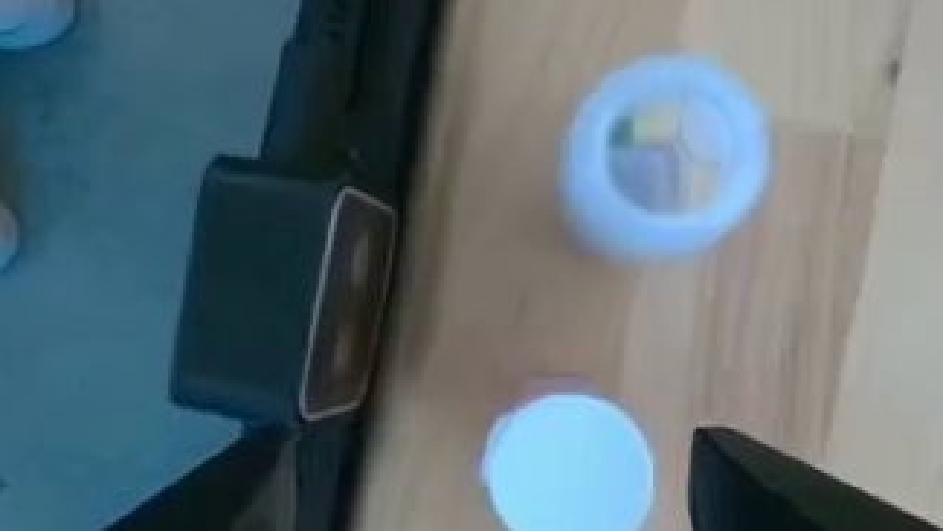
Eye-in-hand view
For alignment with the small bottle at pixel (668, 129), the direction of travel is right.
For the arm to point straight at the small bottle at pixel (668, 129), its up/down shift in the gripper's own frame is 3 cm up.
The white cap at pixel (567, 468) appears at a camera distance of 15 cm.
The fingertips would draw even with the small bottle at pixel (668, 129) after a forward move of 5 cm.
